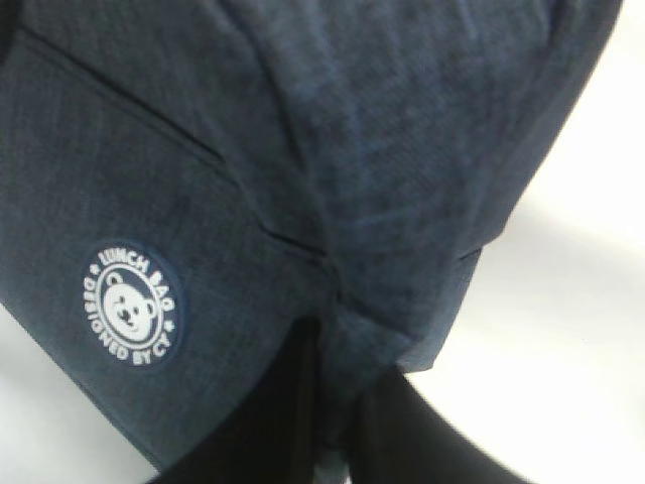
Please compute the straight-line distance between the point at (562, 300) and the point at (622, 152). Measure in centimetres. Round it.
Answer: around 14 centimetres
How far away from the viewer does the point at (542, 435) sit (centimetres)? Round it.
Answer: around 23 centimetres
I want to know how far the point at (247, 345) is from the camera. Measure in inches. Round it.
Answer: around 5 inches
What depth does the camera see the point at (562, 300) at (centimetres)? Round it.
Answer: around 27 centimetres
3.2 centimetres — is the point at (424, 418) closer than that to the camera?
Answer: no
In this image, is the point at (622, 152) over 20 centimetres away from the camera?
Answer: yes
